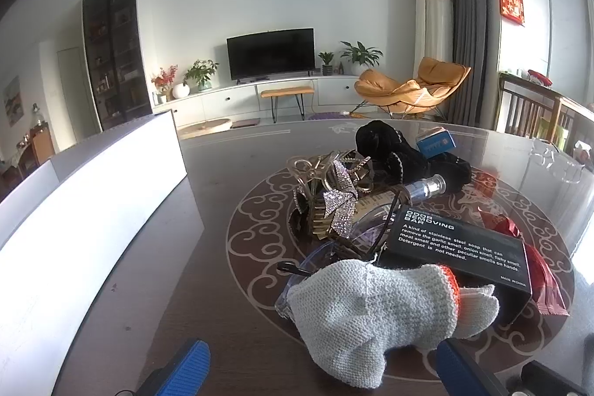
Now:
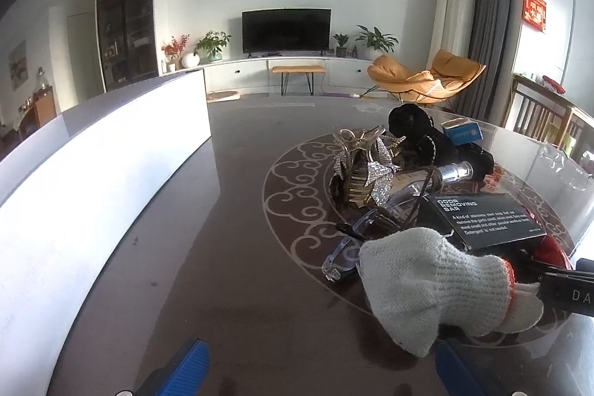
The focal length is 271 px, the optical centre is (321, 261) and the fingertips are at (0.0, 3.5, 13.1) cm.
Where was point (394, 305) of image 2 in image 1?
[329, 349]
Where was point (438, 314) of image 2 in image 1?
[380, 344]
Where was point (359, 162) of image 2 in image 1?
[321, 190]
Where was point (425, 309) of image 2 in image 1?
[362, 344]
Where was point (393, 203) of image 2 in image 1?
[356, 230]
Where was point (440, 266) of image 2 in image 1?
[369, 297]
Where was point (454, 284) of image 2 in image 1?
[389, 310]
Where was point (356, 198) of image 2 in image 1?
[318, 229]
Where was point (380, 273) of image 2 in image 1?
[307, 320]
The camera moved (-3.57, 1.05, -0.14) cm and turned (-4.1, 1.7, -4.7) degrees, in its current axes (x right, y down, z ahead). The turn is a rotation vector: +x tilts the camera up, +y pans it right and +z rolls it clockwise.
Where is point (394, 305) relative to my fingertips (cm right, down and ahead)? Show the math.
Same point in image 1: (329, 349)
Lens distortion: small
Without the rotation = (329, 349) rotated by (4.1, -1.7, 4.7) degrees = (315, 328)
Disparity in x = 315 - 394 = -79 px
Pixels from centre = 315 - 321 = -6 px
Depth = (focal length * move right - pixels from centre * move ahead) / disparity = (271 * (-3.57) - (-6) * (-0.14)) / (-79) = (-967.47 - 0.84) / (-79) = -968.31 / (-79) = 12.3 cm
Right of the camera = (x - centre x) * depth / focal length = (394 - 321) * 12.3 / 271 = 3.3 cm
Down from the camera = (y - centre y) * depth / focal length = (305 - 261) * 12.3 / 271 = 2.0 cm
Offset = (right, down, depth) - fingertips = (3.3, 2.0, 12.3) - (0.0, 3.5, 13.1) = (3.3, -1.5, -0.8) cm
Between the fingers? maybe
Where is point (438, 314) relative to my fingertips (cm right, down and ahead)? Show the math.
Same point in image 1: (380, 344)
Lens distortion: too large to triangulate
Estimated depth ~ 11.6 cm
Right of the camera ~ 5.5 cm
Down from the camera ~ 2.4 cm
Offset = (right, down, depth) - fingertips = (5.5, 2.4, 11.6) - (0.0, 3.5, 13.1) = (5.5, -1.1, -1.5) cm
Between the fingers? no
